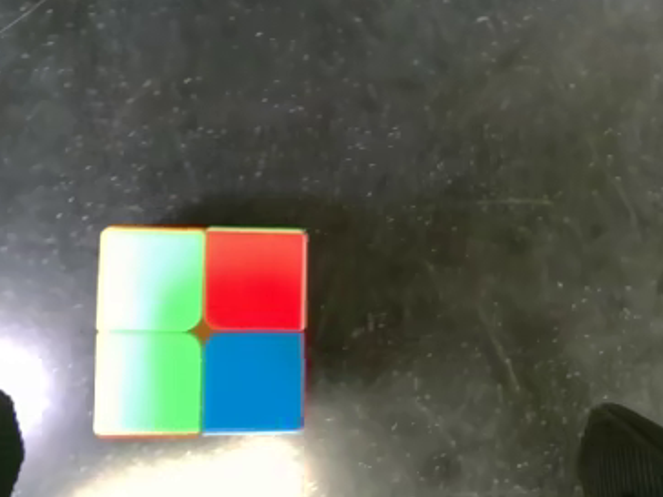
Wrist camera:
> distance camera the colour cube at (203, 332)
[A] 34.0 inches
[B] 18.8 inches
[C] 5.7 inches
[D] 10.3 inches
[C] 5.7 inches
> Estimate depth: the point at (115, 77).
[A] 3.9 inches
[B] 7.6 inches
[B] 7.6 inches
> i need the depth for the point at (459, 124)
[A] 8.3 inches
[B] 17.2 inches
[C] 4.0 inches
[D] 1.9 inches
[A] 8.3 inches
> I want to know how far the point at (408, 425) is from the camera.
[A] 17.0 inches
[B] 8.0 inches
[B] 8.0 inches
